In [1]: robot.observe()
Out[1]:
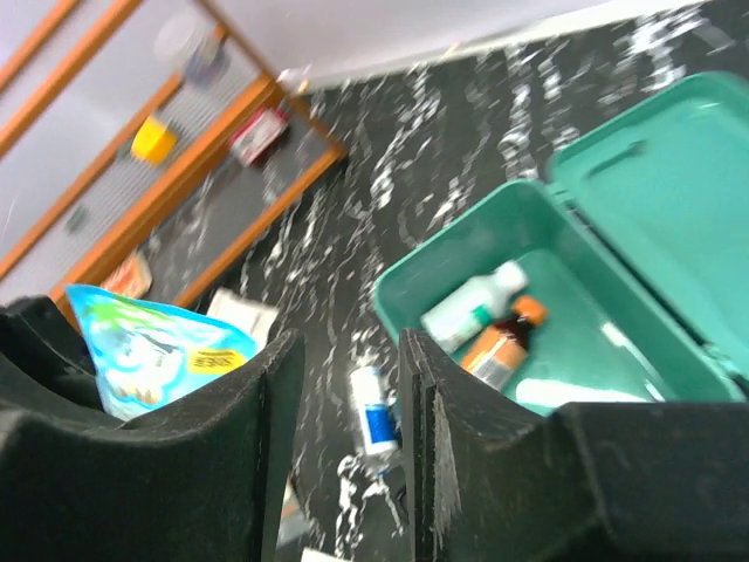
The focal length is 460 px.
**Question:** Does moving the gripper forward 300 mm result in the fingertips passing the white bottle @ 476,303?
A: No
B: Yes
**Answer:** B: Yes

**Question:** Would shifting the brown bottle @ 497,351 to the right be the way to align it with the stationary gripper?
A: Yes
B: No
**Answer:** B: No

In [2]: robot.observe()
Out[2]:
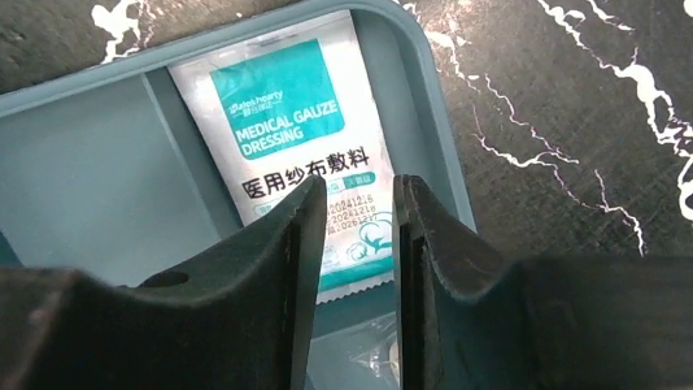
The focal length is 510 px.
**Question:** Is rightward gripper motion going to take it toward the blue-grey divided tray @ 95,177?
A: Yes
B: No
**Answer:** B: No

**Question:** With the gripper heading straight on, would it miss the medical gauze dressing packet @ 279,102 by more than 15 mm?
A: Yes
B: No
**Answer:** A: Yes

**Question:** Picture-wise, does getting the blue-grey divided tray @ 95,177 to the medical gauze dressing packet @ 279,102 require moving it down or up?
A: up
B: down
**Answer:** A: up

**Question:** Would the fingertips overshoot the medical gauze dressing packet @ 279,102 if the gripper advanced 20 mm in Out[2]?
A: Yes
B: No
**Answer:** B: No

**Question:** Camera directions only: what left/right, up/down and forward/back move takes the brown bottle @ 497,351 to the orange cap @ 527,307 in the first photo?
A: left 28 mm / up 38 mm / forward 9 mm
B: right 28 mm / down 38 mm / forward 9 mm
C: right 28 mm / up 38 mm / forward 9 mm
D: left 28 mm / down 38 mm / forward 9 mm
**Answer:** C: right 28 mm / up 38 mm / forward 9 mm

